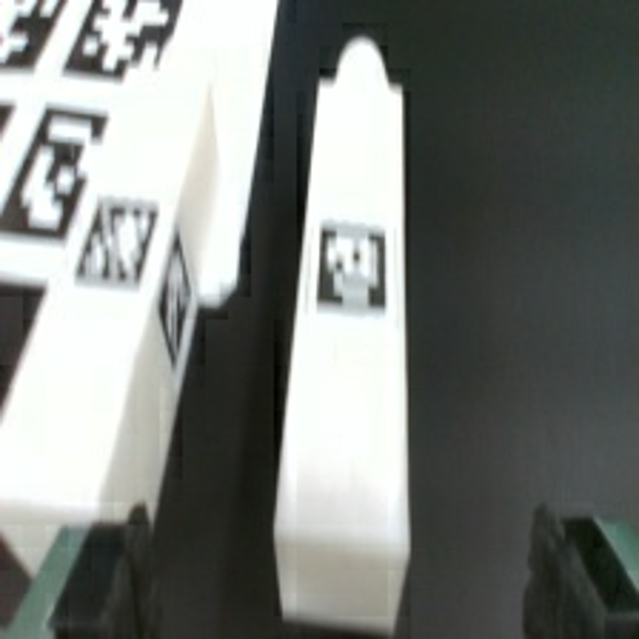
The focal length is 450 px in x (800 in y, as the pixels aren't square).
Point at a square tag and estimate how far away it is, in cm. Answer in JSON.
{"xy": [352, 269], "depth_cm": 12.9}
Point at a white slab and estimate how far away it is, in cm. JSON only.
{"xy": [343, 537], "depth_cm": 9.9}
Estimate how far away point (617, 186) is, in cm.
19.0
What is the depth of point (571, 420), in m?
0.149
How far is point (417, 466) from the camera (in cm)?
14.3
